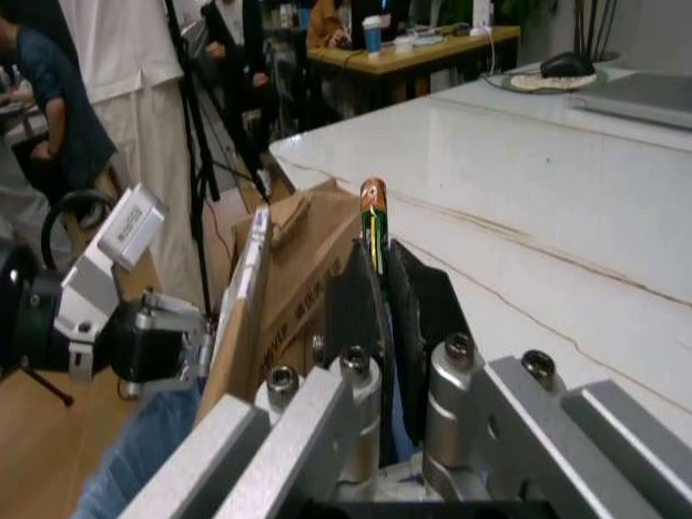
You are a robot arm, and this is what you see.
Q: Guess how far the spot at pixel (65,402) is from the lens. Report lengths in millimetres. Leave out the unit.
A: 1375
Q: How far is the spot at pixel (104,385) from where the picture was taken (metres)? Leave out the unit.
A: 1.441
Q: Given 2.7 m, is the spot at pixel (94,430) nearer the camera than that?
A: Yes.
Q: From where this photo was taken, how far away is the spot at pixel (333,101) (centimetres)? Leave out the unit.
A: 236.8
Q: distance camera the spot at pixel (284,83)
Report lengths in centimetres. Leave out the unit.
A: 318.5
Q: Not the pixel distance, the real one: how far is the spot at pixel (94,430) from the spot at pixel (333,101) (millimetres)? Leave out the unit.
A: 1850
